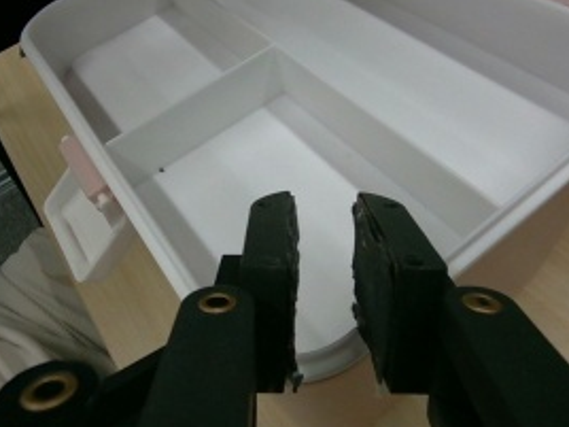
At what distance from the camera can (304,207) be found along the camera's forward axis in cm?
16.1

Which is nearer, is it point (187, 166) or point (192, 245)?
point (192, 245)

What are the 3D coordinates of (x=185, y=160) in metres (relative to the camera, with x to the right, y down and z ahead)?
(-0.039, -0.021, 0.180)

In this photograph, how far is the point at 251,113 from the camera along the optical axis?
0.621 ft

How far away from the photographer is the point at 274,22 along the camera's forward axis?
8.79 inches

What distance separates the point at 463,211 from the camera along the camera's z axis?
5.58 inches

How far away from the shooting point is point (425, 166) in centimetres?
14.9

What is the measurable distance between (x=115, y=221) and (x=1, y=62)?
381mm

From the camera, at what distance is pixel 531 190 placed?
11.7 centimetres

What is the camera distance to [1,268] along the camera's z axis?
15.29 inches

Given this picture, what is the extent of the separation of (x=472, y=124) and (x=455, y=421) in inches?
4.97

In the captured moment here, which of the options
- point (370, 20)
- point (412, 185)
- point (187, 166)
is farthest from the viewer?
point (370, 20)

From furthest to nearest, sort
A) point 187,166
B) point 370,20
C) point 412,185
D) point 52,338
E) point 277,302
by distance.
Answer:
point 52,338
point 370,20
point 187,166
point 412,185
point 277,302

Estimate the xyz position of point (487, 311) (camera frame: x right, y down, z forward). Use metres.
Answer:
(0.030, 0.014, 0.067)

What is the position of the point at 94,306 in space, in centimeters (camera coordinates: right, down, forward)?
(-11.1, 5.5, 27.1)

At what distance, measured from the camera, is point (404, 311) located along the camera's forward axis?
73 millimetres

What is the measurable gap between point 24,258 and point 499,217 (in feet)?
1.257

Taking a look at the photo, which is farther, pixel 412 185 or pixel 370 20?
pixel 370 20

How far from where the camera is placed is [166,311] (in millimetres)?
261

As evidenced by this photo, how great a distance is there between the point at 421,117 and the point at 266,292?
0.123 m

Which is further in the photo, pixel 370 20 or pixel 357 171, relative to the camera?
pixel 370 20

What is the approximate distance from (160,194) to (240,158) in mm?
33

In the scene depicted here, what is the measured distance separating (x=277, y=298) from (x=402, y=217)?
30mm
